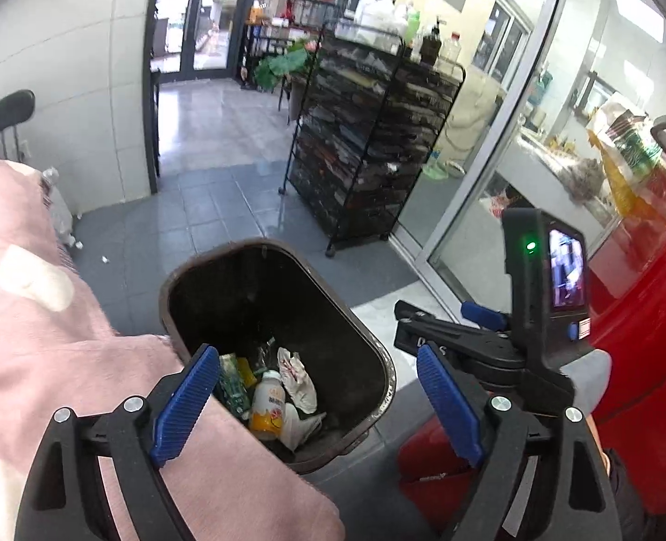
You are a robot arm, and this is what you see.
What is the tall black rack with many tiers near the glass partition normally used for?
Storing things
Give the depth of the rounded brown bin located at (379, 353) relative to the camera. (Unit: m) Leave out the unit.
0.343
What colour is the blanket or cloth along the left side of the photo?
Pink with cream patches
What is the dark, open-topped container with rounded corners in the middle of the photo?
A trash bin
